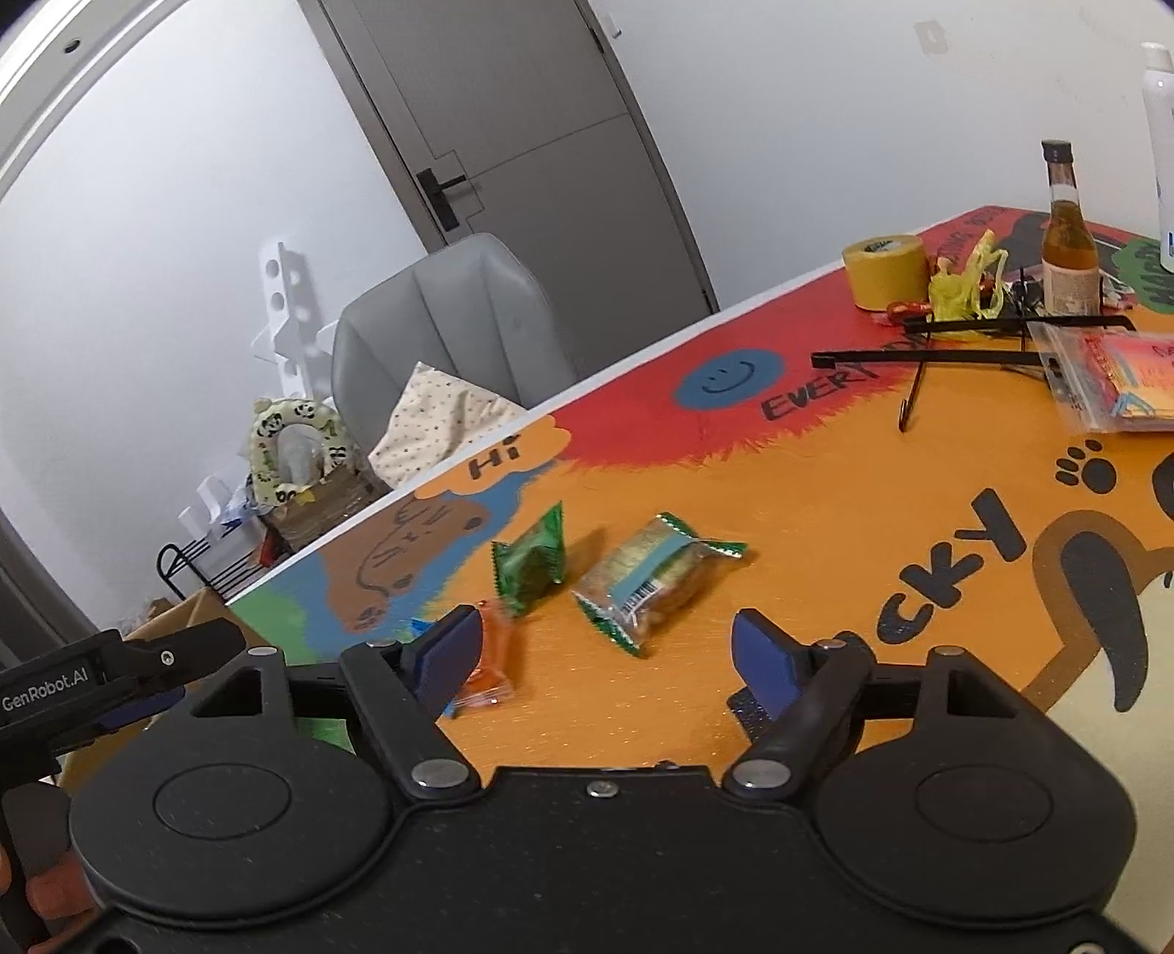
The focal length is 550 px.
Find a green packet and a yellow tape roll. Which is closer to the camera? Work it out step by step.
Green packet: at (654, 571), depth ≈ 27.3 cm
Yellow tape roll: at (886, 269), depth ≈ 40.0 cm
Compare the depths: 27.3 < 40.0
Answer: green packet
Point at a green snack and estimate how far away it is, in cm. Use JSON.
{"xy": [527, 564], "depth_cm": 31.3}
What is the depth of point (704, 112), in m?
1.255
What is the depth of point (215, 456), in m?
1.768
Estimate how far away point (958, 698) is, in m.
0.075
